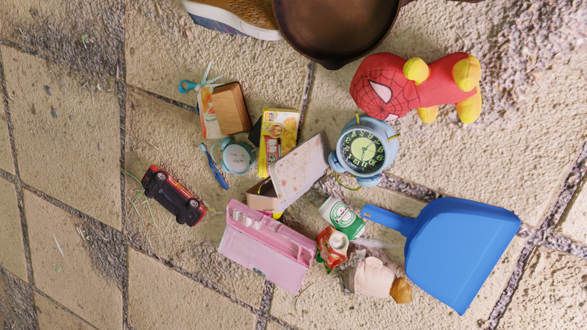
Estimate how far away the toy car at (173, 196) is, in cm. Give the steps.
Endpoints: (144, 174), (200, 220)
Actual span ≈ 19.2 cm
Apparent span = sqrt((200 - 144)^2 + (220 - 174)^2) = 72 px
Focal length ≈ 420 px
Depth = focal length * actual span / apparent span = 420 * 19.2 / 72 = 112.0 cm
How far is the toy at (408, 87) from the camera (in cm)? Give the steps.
Endpoints: (349, 89), (480, 90)
Actual span ≈ 22.1 cm
Apparent span = sqrt((480 - 349)^2 + (90 - 89)^2) = 131 px
Depth = focal length * actual span / apparent span = 420 * 22.1 / 131 = 70.9 cm
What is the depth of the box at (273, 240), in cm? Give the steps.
Endpoints: (226, 214), (313, 262)
Actual span ≈ 23.7 cm
Apparent span = sqrt((313 - 226)^2 + (262 - 214)^2) = 99 px
Depth = focal length * actual span / apparent span = 420 * 23.7 / 99 = 100.5 cm
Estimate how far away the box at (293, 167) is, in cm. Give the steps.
Endpoints: (249, 207), (328, 140)
Actual span ≈ 20.0 cm
Apparent span = sqrt((328 - 249)^2 + (207 - 140)^2) = 104 px
Depth = focal length * actual span / apparent span = 420 * 20.0 / 104 = 80.8 cm
